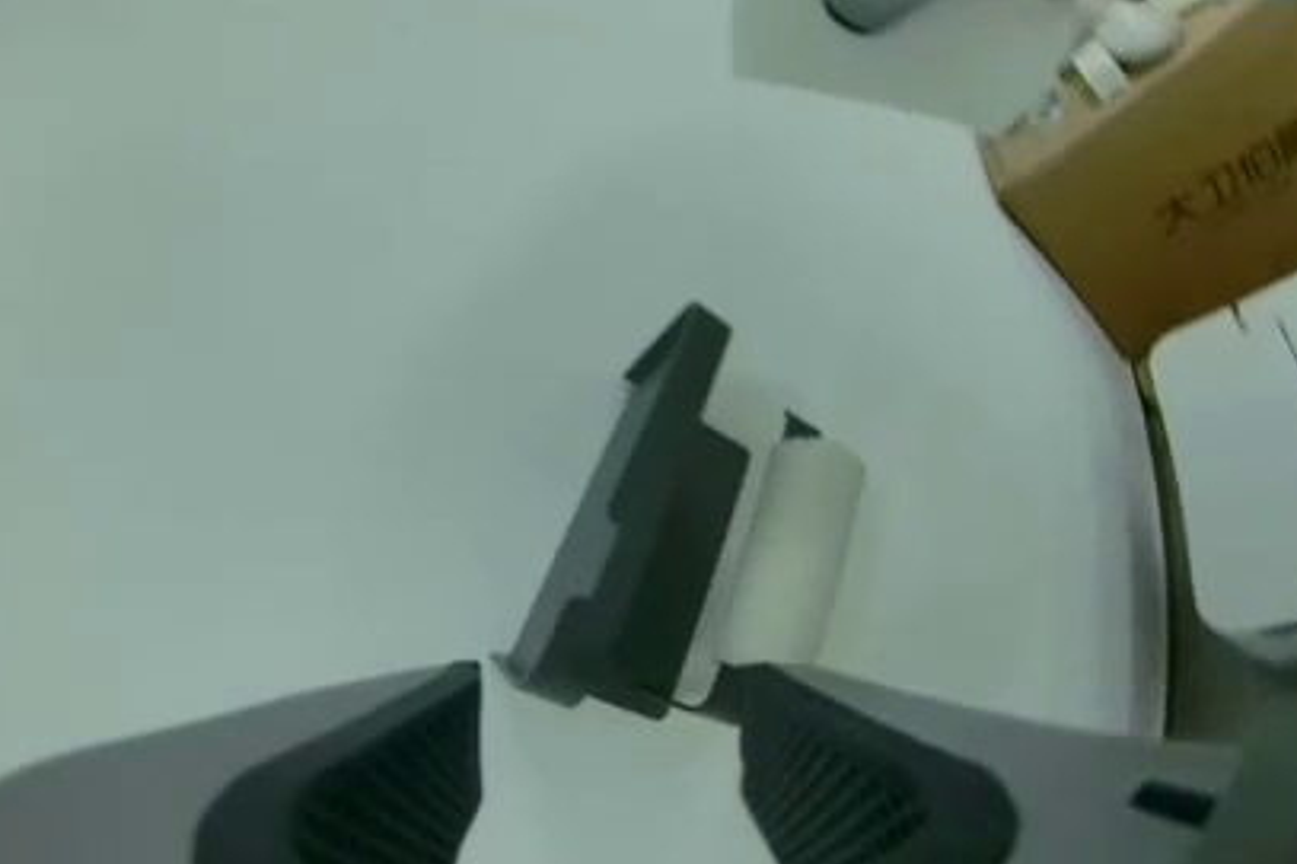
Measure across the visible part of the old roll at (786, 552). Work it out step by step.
True size ~ 4.2 cm
Edges: (747, 542), (842, 568)
Size in pixels = sqrt((842 - 747)**2 + (568 - 542)**2) = 98 px
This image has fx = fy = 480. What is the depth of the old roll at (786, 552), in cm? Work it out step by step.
Depth = focal length * true size / size in pixels = 480 * 4.2 / 98 = 20.6 cm
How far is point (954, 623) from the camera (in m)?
0.32
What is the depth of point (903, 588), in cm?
31.4
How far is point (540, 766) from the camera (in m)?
0.20
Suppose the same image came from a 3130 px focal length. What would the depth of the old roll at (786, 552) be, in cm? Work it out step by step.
Depth = focal length * true size / size in pixels = 3130 * 4.2 / 98 = 134.1 cm
